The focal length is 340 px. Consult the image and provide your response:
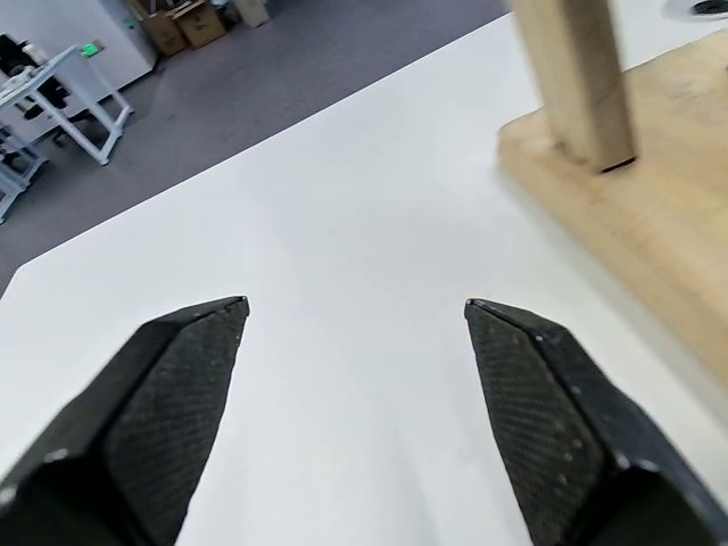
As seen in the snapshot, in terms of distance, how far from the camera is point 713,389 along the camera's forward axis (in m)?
0.131

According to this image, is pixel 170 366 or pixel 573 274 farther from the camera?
pixel 573 274

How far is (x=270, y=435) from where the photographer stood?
19.2 centimetres

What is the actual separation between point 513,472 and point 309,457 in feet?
0.414

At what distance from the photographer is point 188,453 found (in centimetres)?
7.1

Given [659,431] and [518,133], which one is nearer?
[659,431]

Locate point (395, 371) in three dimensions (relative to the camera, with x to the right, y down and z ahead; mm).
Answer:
(18, 45, 191)

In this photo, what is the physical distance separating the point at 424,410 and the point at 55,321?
1.340ft

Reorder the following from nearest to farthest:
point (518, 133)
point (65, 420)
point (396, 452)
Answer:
point (65, 420) < point (396, 452) < point (518, 133)

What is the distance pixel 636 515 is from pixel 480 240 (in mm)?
182

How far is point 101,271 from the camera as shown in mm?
389

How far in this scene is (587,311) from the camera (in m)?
0.167

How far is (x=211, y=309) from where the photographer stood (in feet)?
0.265

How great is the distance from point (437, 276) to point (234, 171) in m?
0.314

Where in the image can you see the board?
[638, 216]

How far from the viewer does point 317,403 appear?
7.68 inches

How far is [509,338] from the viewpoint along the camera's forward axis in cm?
7.5

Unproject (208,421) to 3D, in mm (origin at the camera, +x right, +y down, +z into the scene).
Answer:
(-36, 30, 80)
